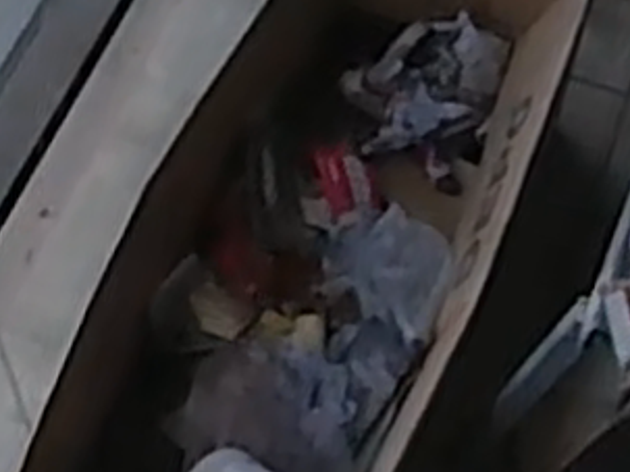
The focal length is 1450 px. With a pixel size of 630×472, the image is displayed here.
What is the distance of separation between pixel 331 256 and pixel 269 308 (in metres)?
0.092

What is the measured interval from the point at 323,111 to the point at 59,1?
599 millimetres

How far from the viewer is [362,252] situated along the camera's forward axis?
5.251ft

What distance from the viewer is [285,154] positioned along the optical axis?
168.0 centimetres

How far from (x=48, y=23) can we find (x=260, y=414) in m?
0.576

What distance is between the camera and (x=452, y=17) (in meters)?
1.716

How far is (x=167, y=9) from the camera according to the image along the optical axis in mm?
1904

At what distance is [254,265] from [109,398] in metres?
0.233

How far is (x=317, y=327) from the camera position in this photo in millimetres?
1594

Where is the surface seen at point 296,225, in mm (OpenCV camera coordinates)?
(-22, -12, 1658)

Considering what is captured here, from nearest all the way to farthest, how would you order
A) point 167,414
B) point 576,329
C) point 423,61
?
point 576,329 < point 167,414 < point 423,61

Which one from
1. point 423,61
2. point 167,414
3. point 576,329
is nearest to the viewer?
point 576,329

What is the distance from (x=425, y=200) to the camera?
1.681m

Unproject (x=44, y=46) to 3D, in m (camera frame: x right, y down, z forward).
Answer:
(-0.211, -0.148, 1.123)

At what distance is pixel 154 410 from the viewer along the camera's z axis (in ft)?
5.001

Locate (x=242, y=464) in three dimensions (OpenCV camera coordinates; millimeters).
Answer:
(-73, 229, 1444)

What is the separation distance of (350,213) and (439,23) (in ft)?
0.846

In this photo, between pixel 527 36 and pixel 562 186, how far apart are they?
0.247 metres

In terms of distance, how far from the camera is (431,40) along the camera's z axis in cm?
171.0

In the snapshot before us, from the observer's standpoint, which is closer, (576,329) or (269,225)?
(576,329)

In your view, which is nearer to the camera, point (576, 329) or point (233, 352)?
point (576, 329)

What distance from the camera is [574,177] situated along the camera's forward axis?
6.127 ft
